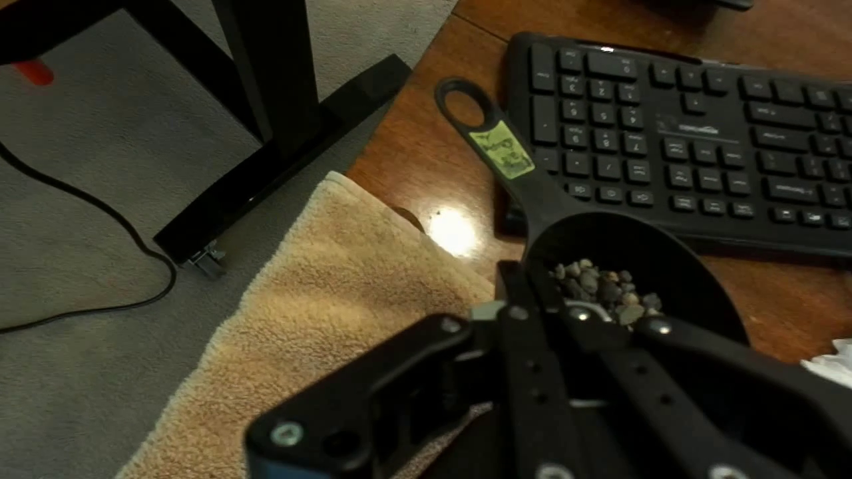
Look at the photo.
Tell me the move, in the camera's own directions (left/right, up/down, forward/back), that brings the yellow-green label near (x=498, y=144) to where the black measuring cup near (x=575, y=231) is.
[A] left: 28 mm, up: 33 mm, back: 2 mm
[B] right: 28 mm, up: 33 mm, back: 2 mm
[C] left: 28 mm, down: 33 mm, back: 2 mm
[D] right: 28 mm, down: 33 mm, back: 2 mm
[D]
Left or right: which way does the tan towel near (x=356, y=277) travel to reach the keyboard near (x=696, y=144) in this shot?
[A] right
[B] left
[A]
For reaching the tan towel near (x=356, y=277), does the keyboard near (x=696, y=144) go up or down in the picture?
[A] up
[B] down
[B]
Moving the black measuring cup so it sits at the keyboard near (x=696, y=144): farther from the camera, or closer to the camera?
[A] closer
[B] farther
[B]
